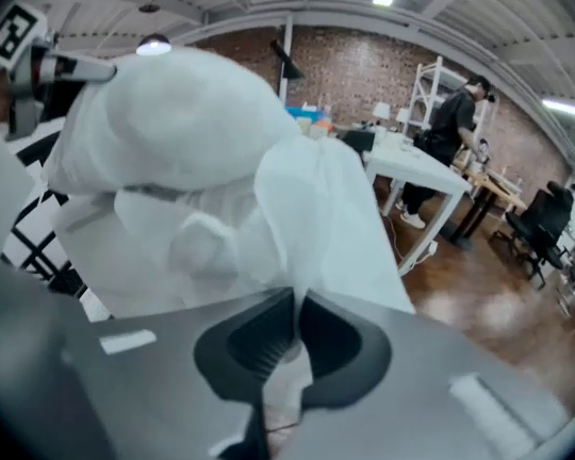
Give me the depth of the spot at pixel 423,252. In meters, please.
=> 1.185 m
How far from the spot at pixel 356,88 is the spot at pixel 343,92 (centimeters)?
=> 21.4 cm
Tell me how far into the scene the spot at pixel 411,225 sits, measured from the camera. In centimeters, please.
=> 143.7 cm
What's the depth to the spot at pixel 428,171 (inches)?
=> 21.6 in
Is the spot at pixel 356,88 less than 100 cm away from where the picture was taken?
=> nope
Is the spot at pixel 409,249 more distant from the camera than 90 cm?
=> yep
